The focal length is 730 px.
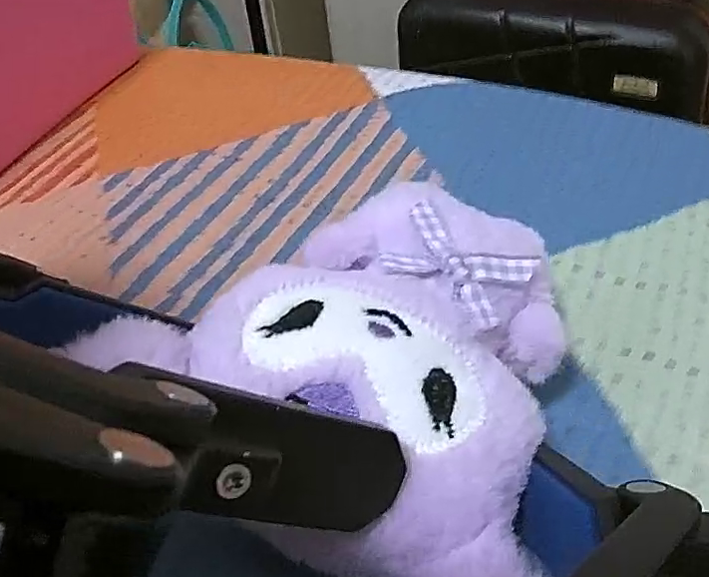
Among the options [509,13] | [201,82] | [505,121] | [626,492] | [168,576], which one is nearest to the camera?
[626,492]

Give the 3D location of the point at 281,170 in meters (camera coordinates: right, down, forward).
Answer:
(-0.027, -0.044, 0.272)

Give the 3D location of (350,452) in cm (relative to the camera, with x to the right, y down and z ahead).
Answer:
(0.0, 2.4, 10.9)

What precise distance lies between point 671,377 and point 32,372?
0.161m

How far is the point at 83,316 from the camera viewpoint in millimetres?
141

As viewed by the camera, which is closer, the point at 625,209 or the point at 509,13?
the point at 625,209

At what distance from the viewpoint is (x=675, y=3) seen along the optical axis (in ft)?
2.314

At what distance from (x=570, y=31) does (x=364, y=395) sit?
67.8 centimetres

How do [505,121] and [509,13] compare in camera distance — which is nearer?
[505,121]

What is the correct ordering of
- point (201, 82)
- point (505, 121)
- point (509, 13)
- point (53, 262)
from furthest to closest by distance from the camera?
1. point (509, 13)
2. point (201, 82)
3. point (505, 121)
4. point (53, 262)

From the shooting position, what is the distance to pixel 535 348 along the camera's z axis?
6.29 inches

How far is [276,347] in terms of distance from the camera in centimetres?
13.7

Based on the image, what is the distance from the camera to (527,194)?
0.811 ft

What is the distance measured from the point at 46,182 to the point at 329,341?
0.637 ft

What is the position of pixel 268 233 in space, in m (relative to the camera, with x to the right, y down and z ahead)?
(-0.028, -0.018, 0.241)

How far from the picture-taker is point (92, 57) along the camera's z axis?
1.086 ft

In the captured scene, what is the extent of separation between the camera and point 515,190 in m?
0.249

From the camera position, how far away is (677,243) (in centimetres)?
22.2

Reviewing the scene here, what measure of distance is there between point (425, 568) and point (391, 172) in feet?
0.548

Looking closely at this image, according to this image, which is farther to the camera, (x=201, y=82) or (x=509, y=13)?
(x=509, y=13)

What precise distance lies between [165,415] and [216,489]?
0.017m

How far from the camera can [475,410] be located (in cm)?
13.4

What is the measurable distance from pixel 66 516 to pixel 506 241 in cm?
12.6
